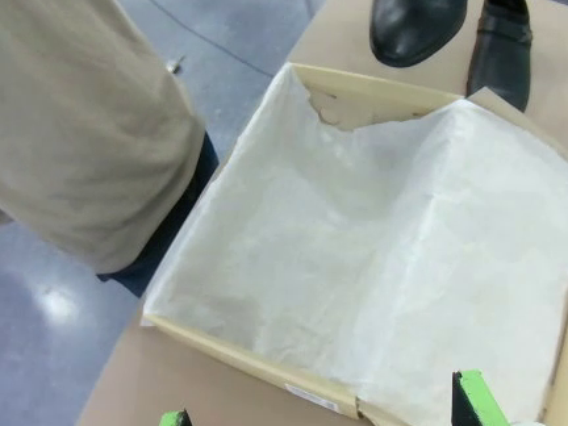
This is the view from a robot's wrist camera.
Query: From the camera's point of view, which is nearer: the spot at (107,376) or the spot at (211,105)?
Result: The spot at (107,376)
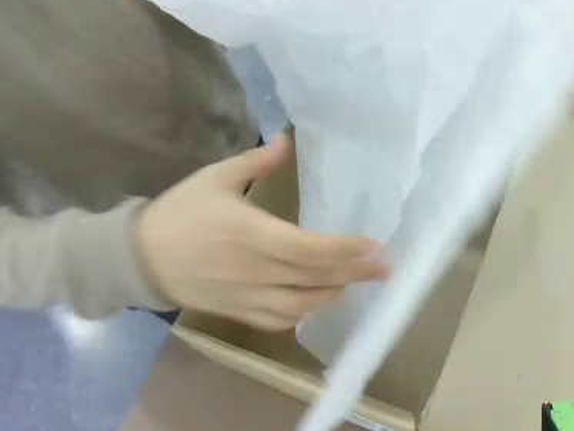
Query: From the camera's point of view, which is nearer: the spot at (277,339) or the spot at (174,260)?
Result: The spot at (174,260)
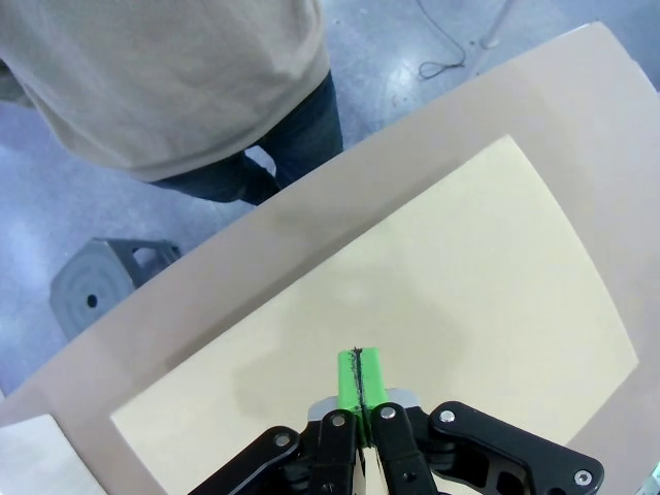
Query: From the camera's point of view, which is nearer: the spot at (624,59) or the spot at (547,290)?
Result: The spot at (547,290)
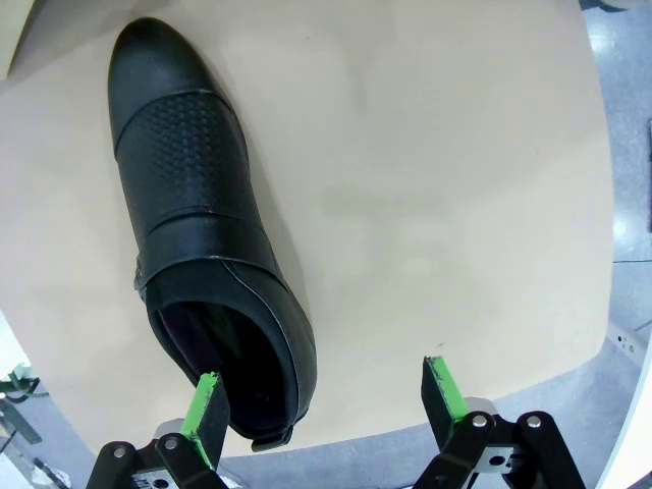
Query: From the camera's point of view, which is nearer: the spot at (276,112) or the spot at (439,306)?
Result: The spot at (276,112)
